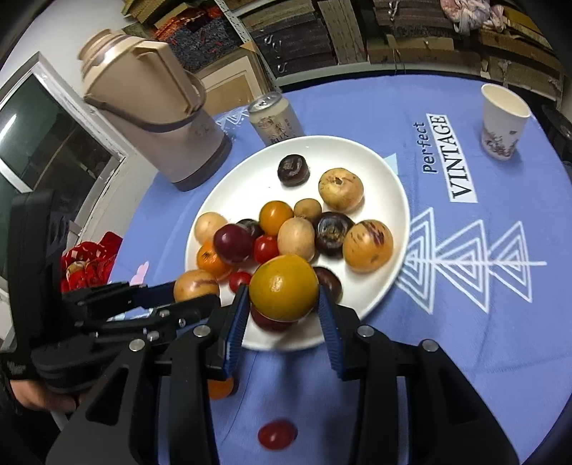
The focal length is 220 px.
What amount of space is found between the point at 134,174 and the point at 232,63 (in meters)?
0.89

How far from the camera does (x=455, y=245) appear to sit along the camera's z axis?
16.6 centimetres

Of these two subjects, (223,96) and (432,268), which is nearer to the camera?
(432,268)

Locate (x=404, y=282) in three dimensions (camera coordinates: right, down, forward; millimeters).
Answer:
(111, 43, 176)

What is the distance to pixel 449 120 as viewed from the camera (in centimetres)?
22.6

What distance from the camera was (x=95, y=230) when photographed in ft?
3.06

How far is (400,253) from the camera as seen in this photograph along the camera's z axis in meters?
0.16

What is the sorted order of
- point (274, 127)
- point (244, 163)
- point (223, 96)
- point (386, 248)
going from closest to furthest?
1. point (386, 248)
2. point (274, 127)
3. point (244, 163)
4. point (223, 96)

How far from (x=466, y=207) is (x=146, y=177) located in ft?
4.96

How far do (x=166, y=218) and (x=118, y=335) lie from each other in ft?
1.17

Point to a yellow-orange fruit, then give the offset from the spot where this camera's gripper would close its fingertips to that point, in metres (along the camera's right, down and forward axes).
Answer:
[283, 288], offset (-0.001, -0.010, -0.020)

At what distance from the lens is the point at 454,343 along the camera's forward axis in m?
0.13

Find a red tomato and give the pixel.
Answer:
[277,434]

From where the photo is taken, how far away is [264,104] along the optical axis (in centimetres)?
26.8

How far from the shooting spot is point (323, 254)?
0.675ft

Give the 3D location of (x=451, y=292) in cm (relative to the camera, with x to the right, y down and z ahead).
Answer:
(15.2, 5.1, 15.0)

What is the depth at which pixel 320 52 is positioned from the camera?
0.86 meters

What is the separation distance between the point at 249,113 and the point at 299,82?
1086mm

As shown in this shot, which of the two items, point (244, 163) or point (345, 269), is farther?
point (244, 163)
